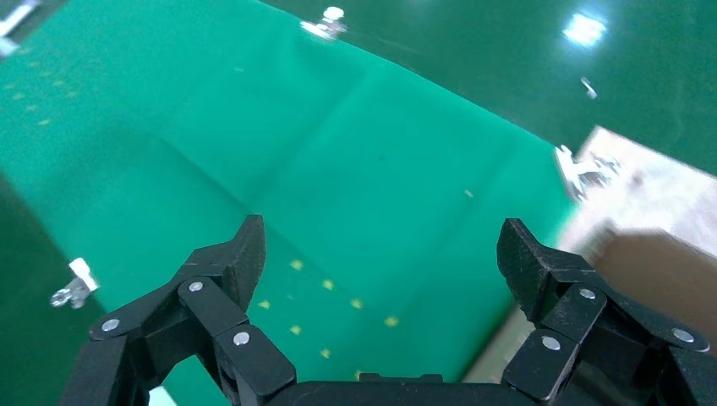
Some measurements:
**what depth is the spot at pixel [62, 227] at
Measure in inches. No need to be exact. Number only.**
27

**In the actual world, the spot at pixel [463, 261] is how far from the spot at pixel [421, 293]? Measure in inches. No need to be exact. Number only.**
3

**How far back from the lens is the spot at pixel [691, 98]? Measure in inches. No need to be exact. Number only.**
18

**The spot at pixel [209, 198] and the spot at pixel [117, 109]: which of them is farther from the lens?**
spot at pixel [117, 109]

**What's the camera depth reading for the spot at pixel [421, 293]? Measure in inches. No need to be exact. Number only.**
19

**From the camera, how far is the spot at pixel [463, 261]? Measure in inches. No need to be exact. Number only.**
19

**Let me check the distance from the spot at pixel [209, 198] to the spot at pixel [117, 109]. Measure in inches. No need to be exact. Number only.**
12

**how far the spot at pixel [691, 98] from the spot at pixel [62, 227]
Measure in inches. No need to be exact. Number only.**
40

